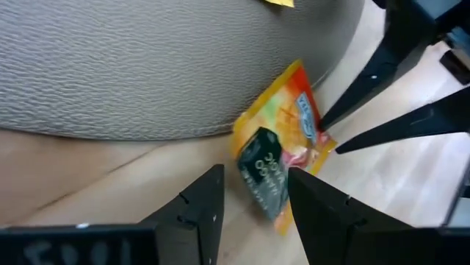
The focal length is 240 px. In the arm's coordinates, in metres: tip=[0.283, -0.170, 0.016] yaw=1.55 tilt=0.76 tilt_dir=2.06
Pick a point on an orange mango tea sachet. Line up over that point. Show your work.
Orange mango tea sachet: at (283, 140)
Where the gripper would land: (252, 175)
Error right in the picture ~ 0.022 m
Error up in the picture ~ 0.016 m
Picture right, in the arm's axes = (cos(yaw), sin(yaw)) = (cos(1.55), sin(1.55)) = (0.021, 1.000)
Picture up, in the arm's axes = (-sin(yaw), cos(yaw)) = (-1.000, 0.021)
Move = error right * picture right + error up * picture up = 0.022 * (0.021, 1.000) + 0.016 * (-1.000, 0.021) = (-0.016, 0.022) m
Goal = tip + move = (0.283, -0.170) + (-0.016, 0.022) = (0.267, -0.148) m
Length of the move = sqrt((-0.016)**2 + 0.022**2) = 0.027 m
Lined up before moving (within 0.02 m)? 0.027 >= 0.02, so no
